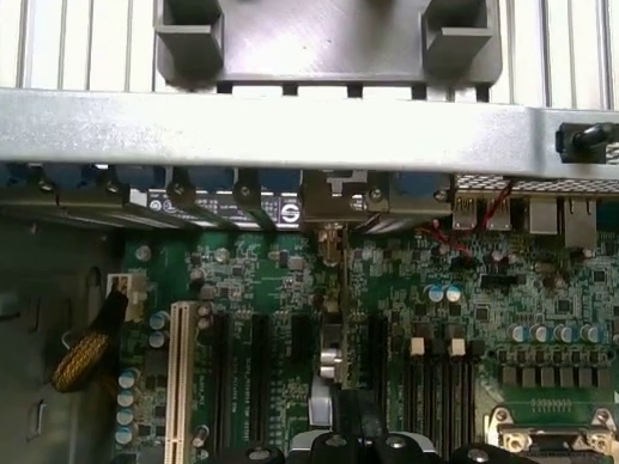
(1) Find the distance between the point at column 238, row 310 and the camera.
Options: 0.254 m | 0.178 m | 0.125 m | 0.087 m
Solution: 0.254 m
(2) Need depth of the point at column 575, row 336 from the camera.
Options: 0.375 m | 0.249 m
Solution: 0.249 m
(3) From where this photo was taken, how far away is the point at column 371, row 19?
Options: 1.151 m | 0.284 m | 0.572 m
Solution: 0.284 m
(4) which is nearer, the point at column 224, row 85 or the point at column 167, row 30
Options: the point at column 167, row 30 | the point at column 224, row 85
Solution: the point at column 167, row 30
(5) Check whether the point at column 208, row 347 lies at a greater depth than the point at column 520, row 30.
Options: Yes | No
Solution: No
